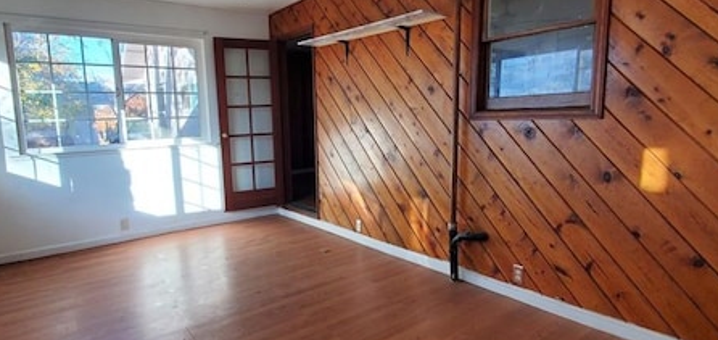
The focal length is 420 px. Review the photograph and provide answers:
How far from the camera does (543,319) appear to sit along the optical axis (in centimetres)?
260

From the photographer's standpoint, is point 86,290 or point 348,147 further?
point 348,147

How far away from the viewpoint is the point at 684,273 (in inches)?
86.3

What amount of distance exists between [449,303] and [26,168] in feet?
12.2

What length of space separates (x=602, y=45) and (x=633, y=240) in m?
1.04

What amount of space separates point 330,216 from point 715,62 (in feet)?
10.6

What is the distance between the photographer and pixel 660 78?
2.14m

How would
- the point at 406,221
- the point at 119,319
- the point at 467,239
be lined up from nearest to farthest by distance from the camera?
the point at 119,319 → the point at 467,239 → the point at 406,221

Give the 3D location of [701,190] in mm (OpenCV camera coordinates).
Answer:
(1601, 96, 2099)

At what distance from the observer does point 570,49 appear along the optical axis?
247 cm

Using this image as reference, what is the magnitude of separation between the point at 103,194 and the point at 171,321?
6.82 feet

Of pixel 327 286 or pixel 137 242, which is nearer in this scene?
pixel 327 286

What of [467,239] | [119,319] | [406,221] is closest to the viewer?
[119,319]

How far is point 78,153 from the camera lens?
3721 millimetres

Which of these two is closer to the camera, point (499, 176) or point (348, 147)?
point (499, 176)

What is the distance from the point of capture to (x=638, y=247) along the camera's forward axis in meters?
2.32

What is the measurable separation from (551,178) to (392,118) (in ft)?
4.55

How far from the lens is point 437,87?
3.14 metres

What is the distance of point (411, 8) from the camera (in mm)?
3242

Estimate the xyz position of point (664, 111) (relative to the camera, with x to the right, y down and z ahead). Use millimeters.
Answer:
(1479, -286, 2151)

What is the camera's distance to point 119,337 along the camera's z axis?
2.30 metres

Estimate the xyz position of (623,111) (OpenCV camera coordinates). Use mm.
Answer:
(1366, -305, 2274)

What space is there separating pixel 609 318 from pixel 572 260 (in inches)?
13.7
